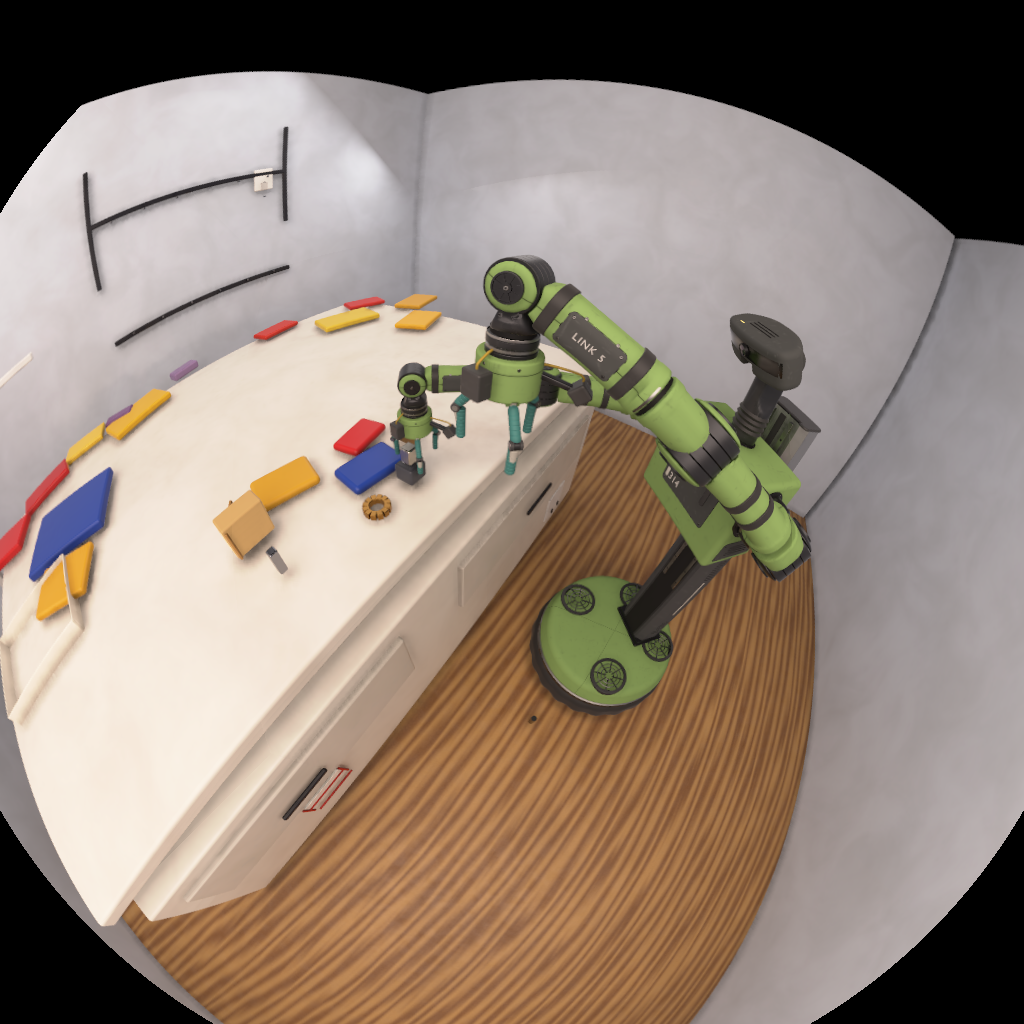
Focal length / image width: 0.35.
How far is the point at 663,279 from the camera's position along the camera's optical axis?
1.863 meters

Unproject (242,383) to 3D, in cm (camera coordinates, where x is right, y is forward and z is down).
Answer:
(-120.3, 120.5, -57.4)

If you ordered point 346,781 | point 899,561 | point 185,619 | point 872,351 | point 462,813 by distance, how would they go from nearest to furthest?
point 185,619 → point 346,781 → point 462,813 → point 899,561 → point 872,351

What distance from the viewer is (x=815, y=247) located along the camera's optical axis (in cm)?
115.2

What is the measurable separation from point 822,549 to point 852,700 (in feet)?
4.044

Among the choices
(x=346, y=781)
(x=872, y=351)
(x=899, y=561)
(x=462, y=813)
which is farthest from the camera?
(x=872, y=351)

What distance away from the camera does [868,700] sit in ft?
2.811

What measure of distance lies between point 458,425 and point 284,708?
0.627 m

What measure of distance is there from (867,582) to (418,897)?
2518mm

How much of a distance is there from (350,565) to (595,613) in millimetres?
927

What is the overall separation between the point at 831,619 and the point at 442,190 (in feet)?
13.560

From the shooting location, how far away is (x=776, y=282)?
1458mm

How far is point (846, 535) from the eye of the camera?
160.0cm

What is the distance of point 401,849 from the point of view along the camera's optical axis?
0.801 metres

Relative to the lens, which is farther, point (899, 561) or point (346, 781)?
point (899, 561)

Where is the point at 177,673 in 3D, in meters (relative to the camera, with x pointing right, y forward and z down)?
(-0.701, 0.457, 0.338)

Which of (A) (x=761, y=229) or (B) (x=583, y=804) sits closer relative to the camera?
(B) (x=583, y=804)

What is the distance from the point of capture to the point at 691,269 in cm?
172.0

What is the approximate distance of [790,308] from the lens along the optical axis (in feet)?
4.937

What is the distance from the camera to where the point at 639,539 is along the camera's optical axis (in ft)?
6.233

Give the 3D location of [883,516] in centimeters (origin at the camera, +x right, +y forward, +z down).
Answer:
(214.0, 125.6, 2.6)

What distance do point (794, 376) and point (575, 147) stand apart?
2469mm

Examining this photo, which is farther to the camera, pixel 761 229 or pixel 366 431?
pixel 761 229
